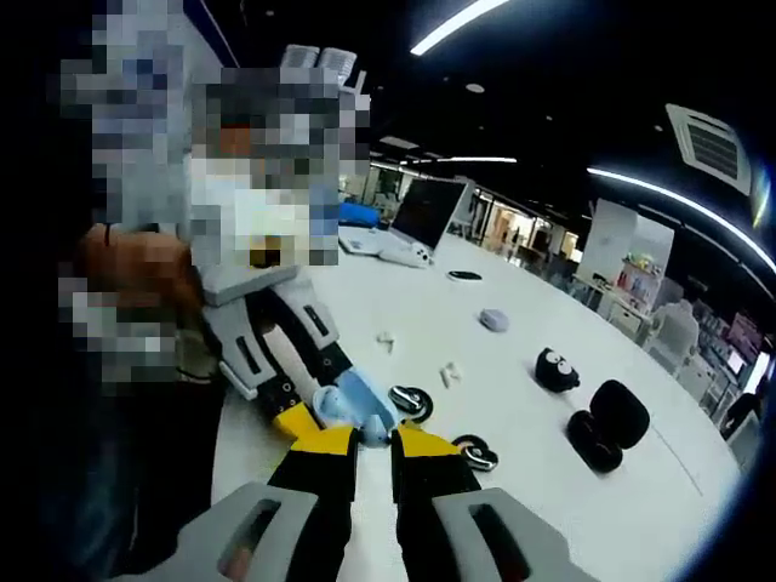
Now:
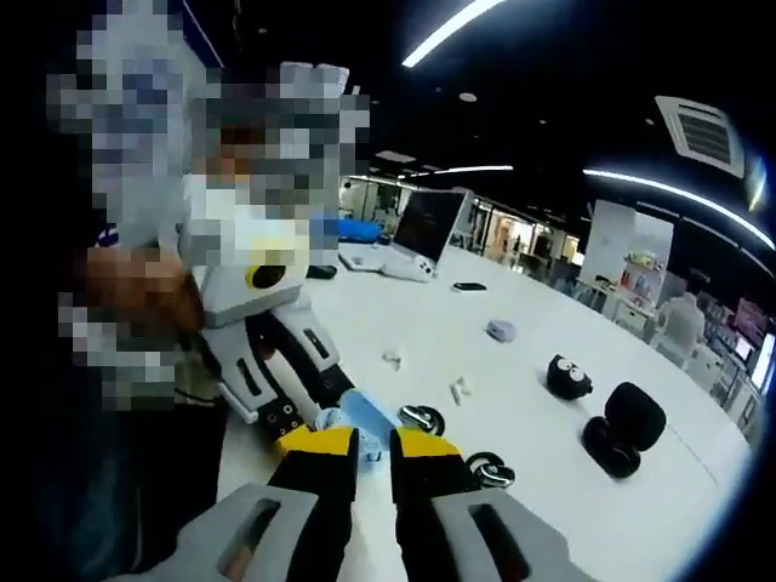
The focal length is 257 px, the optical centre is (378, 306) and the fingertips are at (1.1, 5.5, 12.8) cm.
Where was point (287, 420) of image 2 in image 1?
[286, 398]
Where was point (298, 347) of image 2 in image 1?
[298, 323]
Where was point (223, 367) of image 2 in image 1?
[223, 346]
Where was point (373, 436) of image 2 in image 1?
[366, 416]
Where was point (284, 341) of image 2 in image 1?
[284, 317]
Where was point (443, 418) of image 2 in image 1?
[431, 400]
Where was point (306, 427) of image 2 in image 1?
[303, 405]
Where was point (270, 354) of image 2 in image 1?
[270, 329]
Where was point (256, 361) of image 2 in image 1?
[256, 339]
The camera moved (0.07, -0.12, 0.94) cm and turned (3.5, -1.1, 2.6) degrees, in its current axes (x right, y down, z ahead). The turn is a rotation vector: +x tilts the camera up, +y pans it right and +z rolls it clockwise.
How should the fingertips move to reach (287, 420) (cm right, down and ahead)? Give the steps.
Match in image 1: (286, 398)
Lens distortion: too large to triangulate
Estimated depth: about 13.6 cm
Right of the camera: about -5.4 cm
Down from the camera: about 6.8 cm
From the fingertips = (right, down, depth) - fingertips = (-5.4, 6.8, 13.6) - (1.1, 5.5, 12.8) = (-6.5, 1.3, 0.8) cm
If I closed now, would that point be between the fingertips? no
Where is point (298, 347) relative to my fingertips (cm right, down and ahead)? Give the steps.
Match in image 1: (298, 323)
Lens distortion: small
Corrected for the turn = (298, 323) rotated by (-3.5, 1.1, -2.6) degrees = (304, 342)
Parallax in x = 304 - 298 = 6 px, too small to triangulate
Estimated depth: about 17.0 cm
Right of the camera: about -5.5 cm
Down from the camera: about 2.8 cm
From the fingertips = (right, down, depth) - fingertips = (-5.5, 2.8, 17.0) - (1.1, 5.5, 12.8) = (-6.6, -2.7, 4.2) cm
If I closed now, would that point be between the fingertips? no
